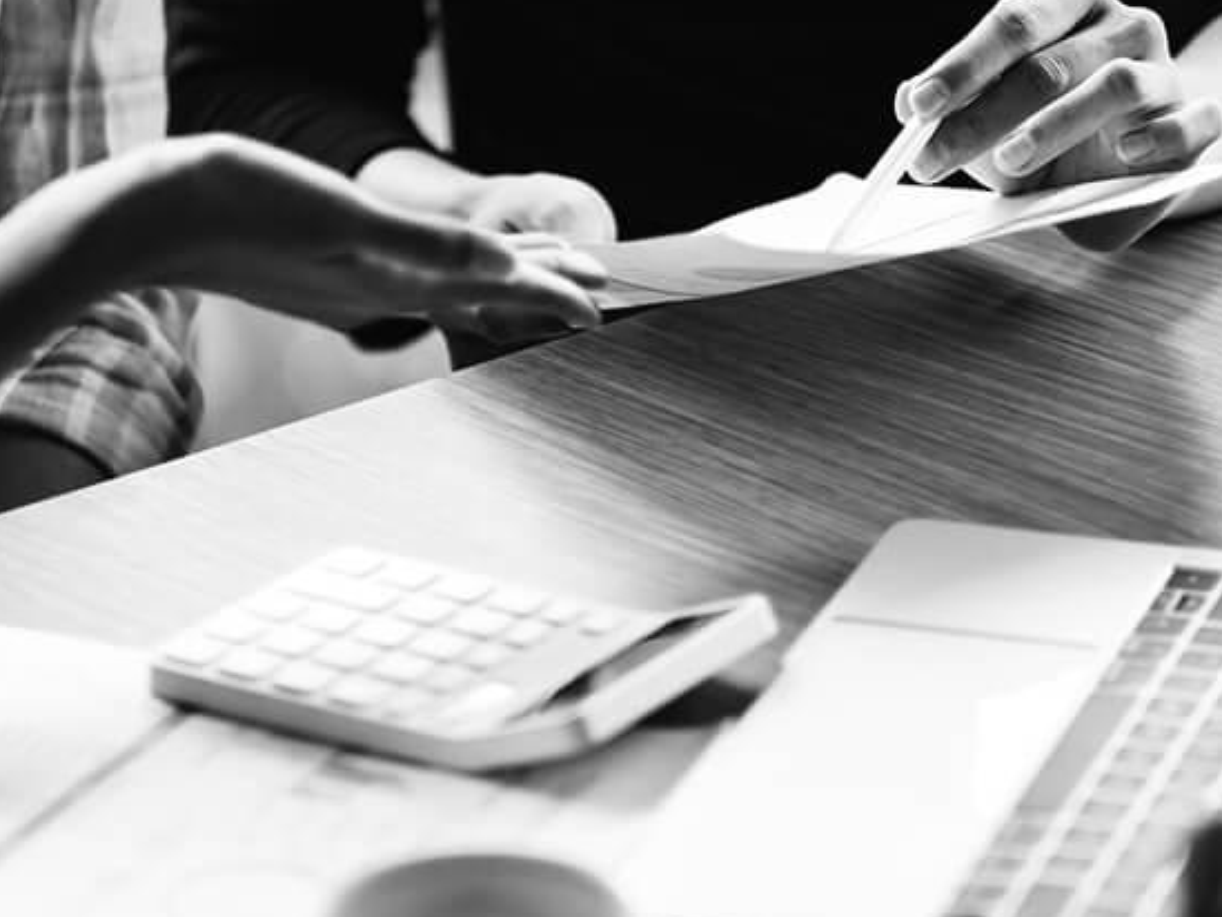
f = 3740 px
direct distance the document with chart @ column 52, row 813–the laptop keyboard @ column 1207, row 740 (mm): 328
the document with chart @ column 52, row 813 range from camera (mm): 1057
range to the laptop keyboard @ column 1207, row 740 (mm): 1060
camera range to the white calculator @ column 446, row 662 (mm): 1122
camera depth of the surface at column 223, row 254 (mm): 1154
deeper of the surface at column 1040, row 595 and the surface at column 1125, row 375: surface at column 1125, row 375
